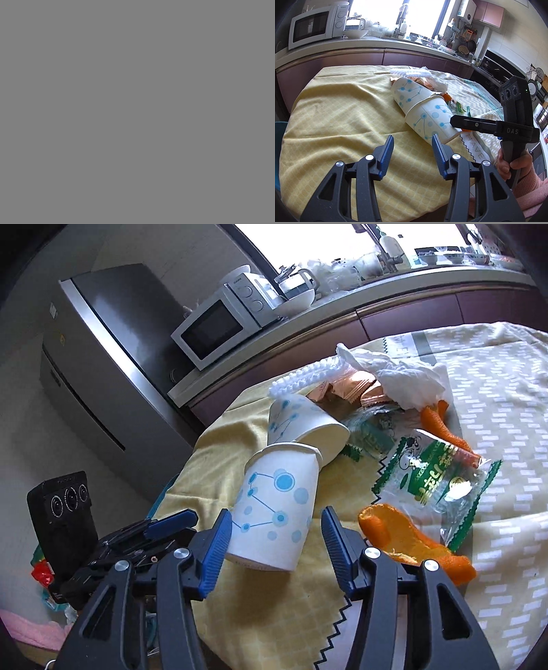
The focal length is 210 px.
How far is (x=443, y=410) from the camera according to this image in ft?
0.433

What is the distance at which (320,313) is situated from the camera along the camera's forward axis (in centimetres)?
46.3

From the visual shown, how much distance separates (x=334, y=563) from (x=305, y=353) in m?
0.605

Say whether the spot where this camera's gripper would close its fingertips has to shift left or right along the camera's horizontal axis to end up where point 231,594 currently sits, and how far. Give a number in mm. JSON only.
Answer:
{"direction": "left", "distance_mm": 38}

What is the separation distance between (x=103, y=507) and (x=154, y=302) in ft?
4.454

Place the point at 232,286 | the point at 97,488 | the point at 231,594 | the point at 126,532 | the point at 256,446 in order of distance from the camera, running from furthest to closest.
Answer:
the point at 97,488
the point at 232,286
the point at 256,446
the point at 126,532
the point at 231,594

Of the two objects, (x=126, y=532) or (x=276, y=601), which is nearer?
(x=276, y=601)

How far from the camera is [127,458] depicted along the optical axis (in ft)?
3.389

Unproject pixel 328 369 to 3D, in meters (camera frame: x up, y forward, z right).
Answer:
(0.079, 0.165, 0.046)

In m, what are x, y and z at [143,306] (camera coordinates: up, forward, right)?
(0.790, 0.695, -0.674)

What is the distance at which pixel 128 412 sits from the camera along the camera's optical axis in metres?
0.760

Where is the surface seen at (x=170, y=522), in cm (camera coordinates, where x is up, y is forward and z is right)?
(-5.9, 18.4, -10.3)

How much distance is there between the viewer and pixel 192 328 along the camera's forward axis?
73.7 cm

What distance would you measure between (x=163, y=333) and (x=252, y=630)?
1.160m

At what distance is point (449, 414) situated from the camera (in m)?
0.138

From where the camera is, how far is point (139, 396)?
688 millimetres

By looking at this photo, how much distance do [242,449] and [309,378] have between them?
157 mm

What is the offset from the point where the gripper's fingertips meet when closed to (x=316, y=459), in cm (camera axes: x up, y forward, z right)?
(3.8, 1.6, 2.7)

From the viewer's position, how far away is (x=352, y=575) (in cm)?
6.9

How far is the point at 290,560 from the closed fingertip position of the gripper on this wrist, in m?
0.028

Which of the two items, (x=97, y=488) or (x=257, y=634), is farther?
(x=97, y=488)

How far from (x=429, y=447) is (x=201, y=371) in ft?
3.358

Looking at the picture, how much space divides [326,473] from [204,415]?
2.472 ft

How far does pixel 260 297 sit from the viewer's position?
2.009 ft

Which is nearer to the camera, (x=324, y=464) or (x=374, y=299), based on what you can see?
(x=324, y=464)

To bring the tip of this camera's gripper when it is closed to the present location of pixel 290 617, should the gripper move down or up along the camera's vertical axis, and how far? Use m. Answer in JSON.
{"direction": "down", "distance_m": 0.068}

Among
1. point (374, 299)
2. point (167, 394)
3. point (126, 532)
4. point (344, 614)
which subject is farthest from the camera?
point (167, 394)
